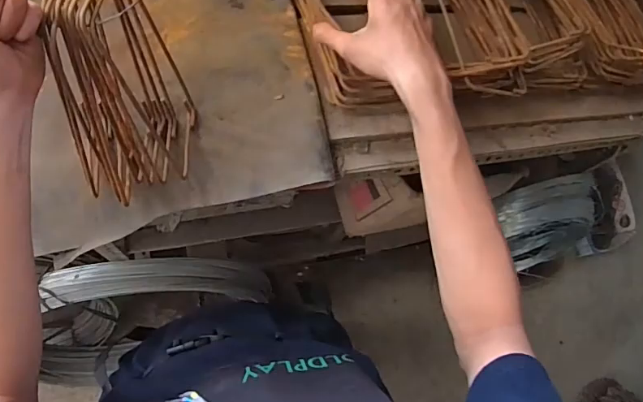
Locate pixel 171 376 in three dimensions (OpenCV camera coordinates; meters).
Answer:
(-0.122, 0.152, 0.398)

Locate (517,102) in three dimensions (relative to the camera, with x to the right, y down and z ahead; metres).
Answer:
(0.259, -0.120, 0.601)

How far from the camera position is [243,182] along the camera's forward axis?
0.491 metres

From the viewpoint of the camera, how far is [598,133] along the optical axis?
2.227 ft

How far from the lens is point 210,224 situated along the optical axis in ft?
2.605

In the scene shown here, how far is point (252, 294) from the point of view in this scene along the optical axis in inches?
39.15

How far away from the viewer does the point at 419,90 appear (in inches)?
15.75

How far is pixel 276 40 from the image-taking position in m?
0.550

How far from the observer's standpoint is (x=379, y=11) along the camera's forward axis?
1.382 feet

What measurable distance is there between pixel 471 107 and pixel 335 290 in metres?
1.129

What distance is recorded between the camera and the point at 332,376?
34.1cm

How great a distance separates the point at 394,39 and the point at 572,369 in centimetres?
175.3

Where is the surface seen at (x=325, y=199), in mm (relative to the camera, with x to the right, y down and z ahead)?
(6, -3, 830)

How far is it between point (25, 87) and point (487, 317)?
0.396m

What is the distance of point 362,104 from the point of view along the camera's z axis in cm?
54.1
